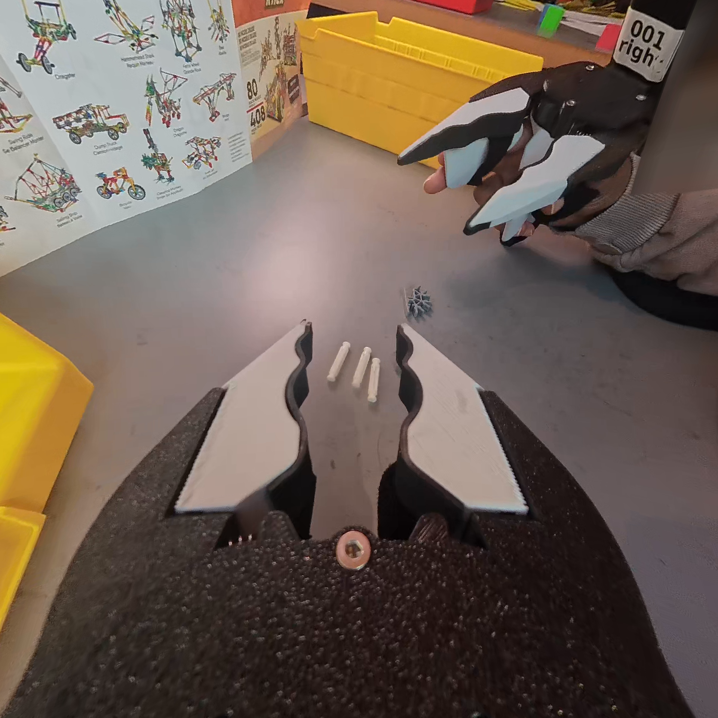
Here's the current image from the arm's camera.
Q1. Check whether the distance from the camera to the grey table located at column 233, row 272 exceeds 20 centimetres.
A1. yep

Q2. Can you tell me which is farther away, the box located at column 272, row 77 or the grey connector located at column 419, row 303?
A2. the box

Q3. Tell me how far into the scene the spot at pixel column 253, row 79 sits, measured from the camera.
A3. about 32.3 centimetres

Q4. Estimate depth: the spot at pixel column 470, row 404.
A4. about 8.9 centimetres

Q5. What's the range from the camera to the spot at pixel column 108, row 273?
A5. about 23.8 centimetres

